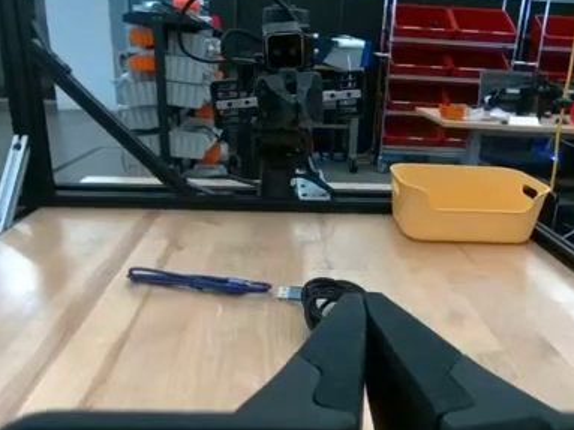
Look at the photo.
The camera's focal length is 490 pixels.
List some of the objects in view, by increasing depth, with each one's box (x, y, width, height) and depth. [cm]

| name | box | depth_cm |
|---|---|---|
| yellow plastic bin | [391, 163, 159, 80] | 62.6 |
| red plastic bin | [394, 4, 62, 35] | 414.6 |
| red plastic bin | [451, 7, 66, 38] | 417.4 |
| red plastic bin | [450, 51, 60, 27] | 427.1 |
| red plastic bin | [391, 48, 62, 28] | 427.3 |
| red plastic bin | [388, 82, 57, 29] | 435.8 |
| red plastic bin | [382, 117, 63, 30] | 447.5 |

